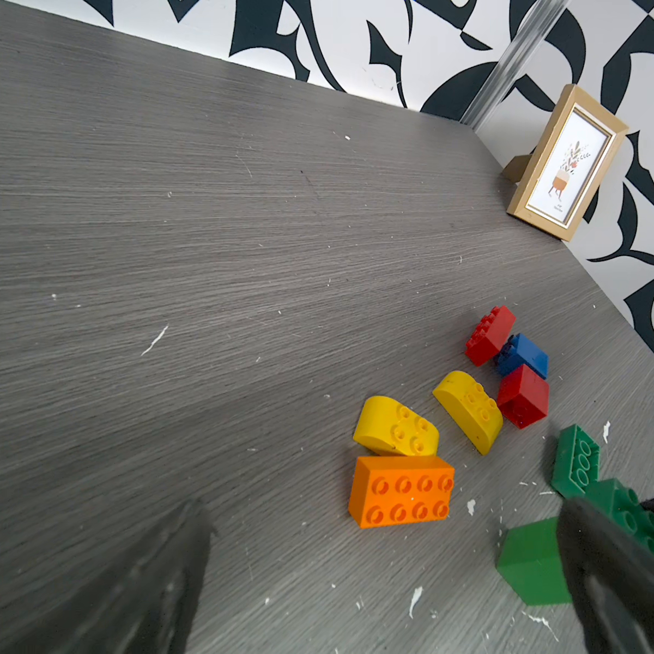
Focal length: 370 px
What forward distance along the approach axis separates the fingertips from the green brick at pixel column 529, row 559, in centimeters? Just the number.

7.9

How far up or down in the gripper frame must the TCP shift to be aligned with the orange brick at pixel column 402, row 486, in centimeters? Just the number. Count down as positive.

9.7

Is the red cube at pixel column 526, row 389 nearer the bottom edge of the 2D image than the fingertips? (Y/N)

N

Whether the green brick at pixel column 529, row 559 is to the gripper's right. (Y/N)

Y

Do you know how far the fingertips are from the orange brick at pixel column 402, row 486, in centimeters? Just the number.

13.3

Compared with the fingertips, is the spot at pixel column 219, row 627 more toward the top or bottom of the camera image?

bottom

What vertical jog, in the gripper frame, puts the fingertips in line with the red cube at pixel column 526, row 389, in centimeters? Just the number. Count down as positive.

11.6

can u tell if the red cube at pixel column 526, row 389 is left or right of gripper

right

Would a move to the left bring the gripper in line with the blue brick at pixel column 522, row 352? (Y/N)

N

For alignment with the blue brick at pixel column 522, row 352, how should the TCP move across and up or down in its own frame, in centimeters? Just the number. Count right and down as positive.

[14.0, 10.3]

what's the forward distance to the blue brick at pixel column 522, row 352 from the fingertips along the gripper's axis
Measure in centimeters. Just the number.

23.9

